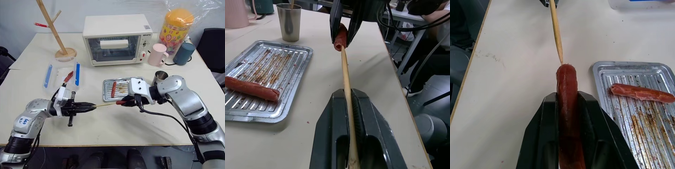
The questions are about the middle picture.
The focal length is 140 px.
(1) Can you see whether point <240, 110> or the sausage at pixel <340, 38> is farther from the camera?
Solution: point <240, 110>
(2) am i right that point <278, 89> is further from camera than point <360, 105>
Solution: yep
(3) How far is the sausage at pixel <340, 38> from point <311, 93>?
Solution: 115 mm
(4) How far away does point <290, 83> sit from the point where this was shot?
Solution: 246 mm
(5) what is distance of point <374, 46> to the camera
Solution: 450 mm
